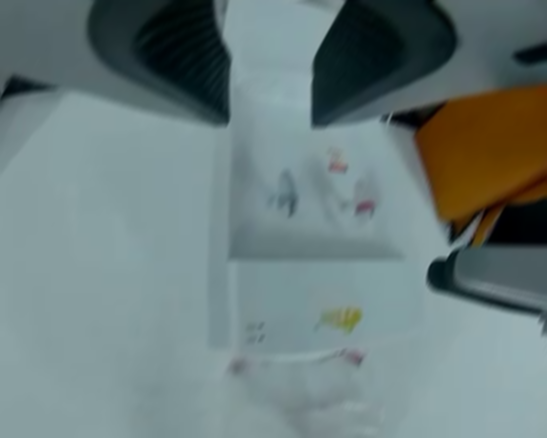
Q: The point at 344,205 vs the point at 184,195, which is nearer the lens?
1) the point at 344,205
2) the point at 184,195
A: 1
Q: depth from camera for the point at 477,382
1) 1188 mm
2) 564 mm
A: 2
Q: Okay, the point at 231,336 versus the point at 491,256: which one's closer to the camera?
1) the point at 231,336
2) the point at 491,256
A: 2
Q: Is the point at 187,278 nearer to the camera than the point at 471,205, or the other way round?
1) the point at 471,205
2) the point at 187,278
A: 2
